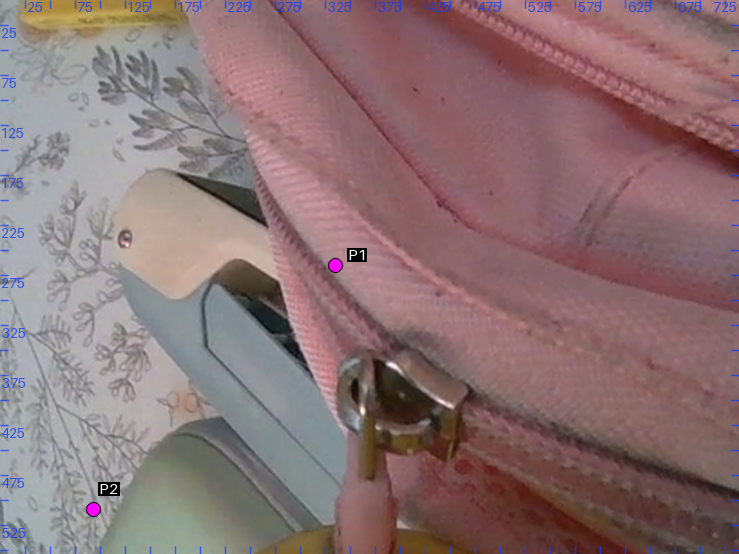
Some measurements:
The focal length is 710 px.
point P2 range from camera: 27.3 cm
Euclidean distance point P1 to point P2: 22.1 cm
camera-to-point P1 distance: 10.2 cm
